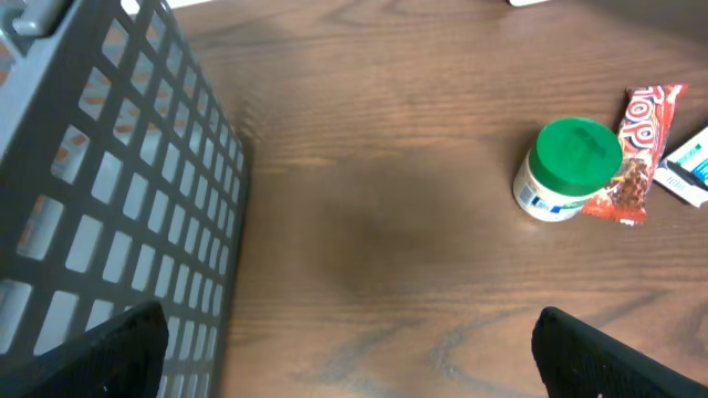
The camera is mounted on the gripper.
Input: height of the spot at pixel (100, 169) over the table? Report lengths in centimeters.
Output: ~21.4 cm
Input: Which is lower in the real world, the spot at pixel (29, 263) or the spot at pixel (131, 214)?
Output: the spot at pixel (131, 214)
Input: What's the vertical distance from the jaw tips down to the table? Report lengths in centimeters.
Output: ~25.2 cm
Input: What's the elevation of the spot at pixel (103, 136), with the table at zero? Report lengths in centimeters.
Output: ~22.0 cm
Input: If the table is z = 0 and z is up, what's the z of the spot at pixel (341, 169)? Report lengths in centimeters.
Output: ~0.0 cm
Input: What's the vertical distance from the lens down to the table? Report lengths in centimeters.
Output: ~35.1 cm
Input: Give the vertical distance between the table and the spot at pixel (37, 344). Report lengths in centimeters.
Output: ~21.6 cm
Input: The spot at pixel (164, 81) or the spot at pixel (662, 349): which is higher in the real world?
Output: the spot at pixel (164, 81)
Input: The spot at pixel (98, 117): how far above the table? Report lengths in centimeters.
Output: ~22.7 cm
